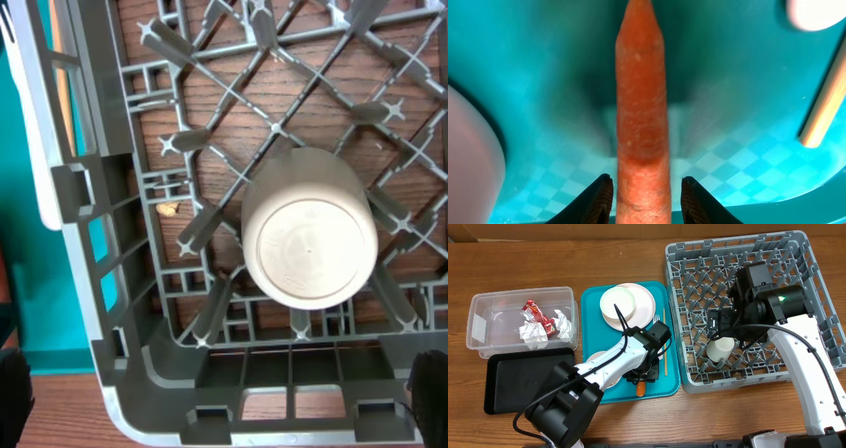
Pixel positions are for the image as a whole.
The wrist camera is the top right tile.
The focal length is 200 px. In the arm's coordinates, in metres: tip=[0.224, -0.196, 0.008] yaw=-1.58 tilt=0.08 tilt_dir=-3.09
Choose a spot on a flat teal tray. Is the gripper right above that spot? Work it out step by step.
Flat teal tray: pixel (740, 68)
Going straight down, the gripper lands at: (645, 184)
Gap right in the image ≈ 0.037 m
Gap up in the image ≈ 0.052 m
Image right, in the arm's axes = (cos(yaw), sin(yaw)) = (cos(-1.58), sin(-1.58)) = (-0.009, -1.000)
Image up, in the arm's axes = (-sin(yaw), cos(yaw)) = (1.000, -0.009)
Move = gap right × image right + gap up × image up = 0.037 × (-0.009, -1.000) + 0.052 × (1.000, -0.009) = (0.052, -0.037) m
Target = tip + move = (0.224, -0.196) + (0.052, -0.037) = (0.276, -0.233) m
Distance to move = √(0.052² + (-0.037)²) = 0.064 m
Lined up (within 0.02 m)? 0.064 ≥ 0.02, so no
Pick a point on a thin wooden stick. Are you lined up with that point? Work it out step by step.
Thin wooden stick: pixel (824, 106)
Going straight down, the gripper lands at: (645, 184)
Gap right in the image ≈ 0.075 m
Gap up in the image ≈ 0.038 m
Image right, in the arm's axes = (cos(yaw), sin(yaw)) = (cos(-1.58), sin(-1.58)) = (-0.009, -1.000)
Image up, in the arm's axes = (-sin(yaw), cos(yaw)) = (1.000, -0.009)
Move = gap right × image right + gap up × image up = 0.075 × (-0.009, -1.000) + 0.038 × (1.000, -0.009) = (0.037, -0.075) m
Target = tip + move = (0.224, -0.196) + (0.037, -0.075) = (0.261, -0.271) m
Distance to move = √(0.037² + (-0.075)²) = 0.084 m
Lined up (within 0.02 m)? 0.084 ≥ 0.02, so no
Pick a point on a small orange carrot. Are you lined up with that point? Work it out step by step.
Small orange carrot: pixel (642, 112)
Going straight down, the gripper lands at: (645, 184)
Gap right in the image ≈ -0.001 m
Gap up in the image ≈ 0.041 m
Image right, in the arm's axes = (cos(yaw), sin(yaw)) = (cos(-1.58), sin(-1.58)) = (-0.009, -1.000)
Image up, in the arm's axes = (-sin(yaw), cos(yaw)) = (1.000, -0.009)
Move = gap right × image right + gap up × image up = -0.001 × (-0.009, -1.000) + 0.041 × (1.000, -0.009) = (0.041, 0.001) m
Target = tip + move = (0.224, -0.196) + (0.041, 0.001) = (0.265, -0.195) m
Distance to move = √(0.041² + 0.001²) = 0.041 m
Lined up (within 0.02 m)? 0.041 ≥ 0.02, so no
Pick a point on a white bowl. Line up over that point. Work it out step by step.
White bowl: pixel (470, 162)
Going straight down, the gripper lands at: (645, 184)
Gap right in the image ≈ -0.066 m
Gap up in the image ≈ 0.022 m
Image right, in the arm's axes = (cos(yaw), sin(yaw)) = (cos(-1.58), sin(-1.58)) = (-0.009, -1.000)
Image up, in the arm's axes = (-sin(yaw), cos(yaw)) = (1.000, -0.009)
Move = gap right × image right + gap up × image up = -0.066 × (-0.009, -1.000) + 0.022 × (1.000, -0.009) = (0.023, 0.066) m
Target = tip + move = (0.224, -0.196) + (0.023, 0.066) = (0.247, -0.130) m
Distance to move = √(0.023² + 0.066²) = 0.070 m
Lined up to begin with (within 0.02 m)? 0.070 ≥ 0.02, so no
